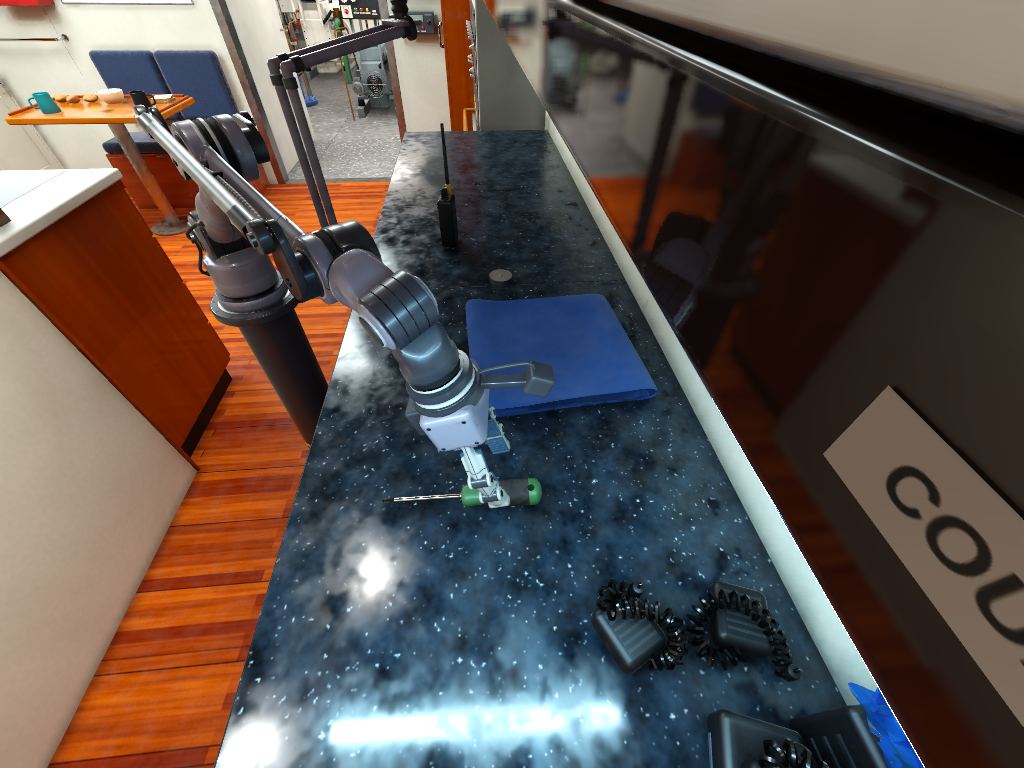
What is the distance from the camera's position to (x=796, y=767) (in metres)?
0.301

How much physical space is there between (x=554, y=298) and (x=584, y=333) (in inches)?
4.43

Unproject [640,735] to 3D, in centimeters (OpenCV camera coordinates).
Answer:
(11.7, 32.1, 37.8)

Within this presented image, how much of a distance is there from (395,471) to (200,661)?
114.7 cm

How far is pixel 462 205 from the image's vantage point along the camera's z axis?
3.870 ft

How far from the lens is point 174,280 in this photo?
1594 millimetres

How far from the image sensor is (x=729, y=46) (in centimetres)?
6.9

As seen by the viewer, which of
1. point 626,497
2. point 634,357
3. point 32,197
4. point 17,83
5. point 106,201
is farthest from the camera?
point 17,83

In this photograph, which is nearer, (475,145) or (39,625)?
(39,625)

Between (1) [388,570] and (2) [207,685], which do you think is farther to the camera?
(2) [207,685]

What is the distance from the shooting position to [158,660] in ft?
3.834

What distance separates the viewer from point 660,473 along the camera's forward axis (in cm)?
57.1

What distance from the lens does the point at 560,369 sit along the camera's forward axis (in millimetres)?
688

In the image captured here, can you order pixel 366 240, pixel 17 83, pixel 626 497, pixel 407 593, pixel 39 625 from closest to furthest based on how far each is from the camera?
pixel 366 240 → pixel 407 593 → pixel 626 497 → pixel 39 625 → pixel 17 83

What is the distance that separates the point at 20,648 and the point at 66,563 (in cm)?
18.9

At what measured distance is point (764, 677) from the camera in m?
0.409

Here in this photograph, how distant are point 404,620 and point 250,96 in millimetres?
4088

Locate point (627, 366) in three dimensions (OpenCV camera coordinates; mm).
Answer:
(190, -29, 681)

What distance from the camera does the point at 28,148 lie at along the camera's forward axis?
3.101 m

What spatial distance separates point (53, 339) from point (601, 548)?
147.0 cm

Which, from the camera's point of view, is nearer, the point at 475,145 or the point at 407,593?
the point at 407,593

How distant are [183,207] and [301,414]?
3331 millimetres

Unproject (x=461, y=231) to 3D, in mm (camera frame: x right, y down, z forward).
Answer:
(-130, -394, 1068)
